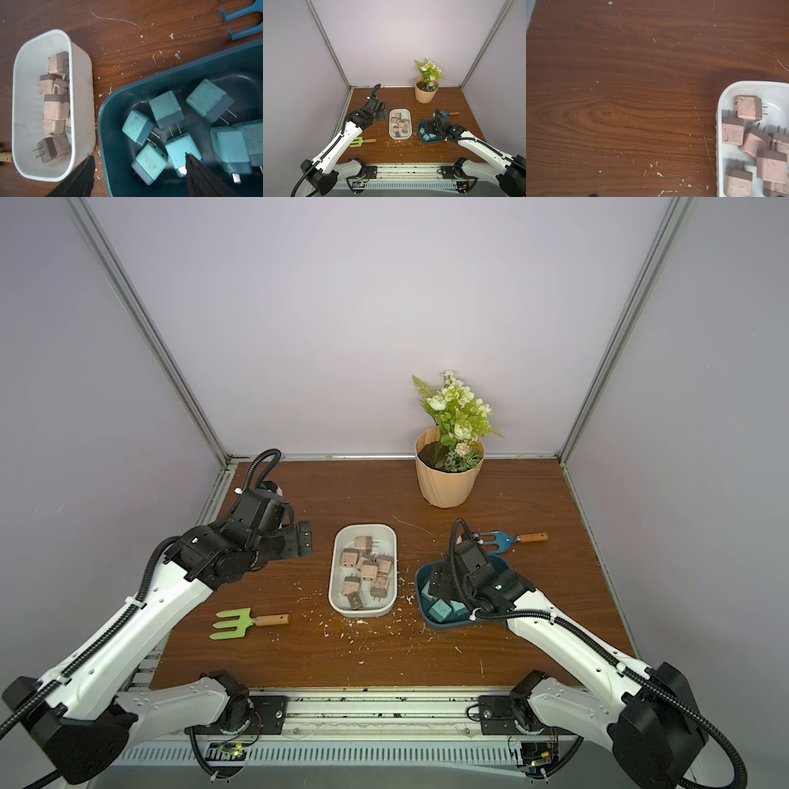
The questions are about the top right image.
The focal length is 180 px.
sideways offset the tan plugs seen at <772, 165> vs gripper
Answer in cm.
14.0cm to the right.
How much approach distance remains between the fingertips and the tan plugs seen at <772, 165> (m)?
0.140m.
